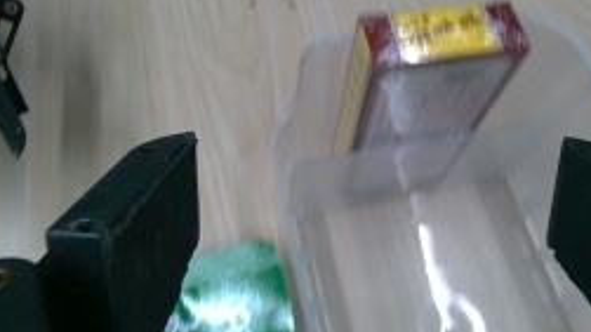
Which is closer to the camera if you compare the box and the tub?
box

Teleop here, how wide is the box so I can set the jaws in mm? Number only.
64

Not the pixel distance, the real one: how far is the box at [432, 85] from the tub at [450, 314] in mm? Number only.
129

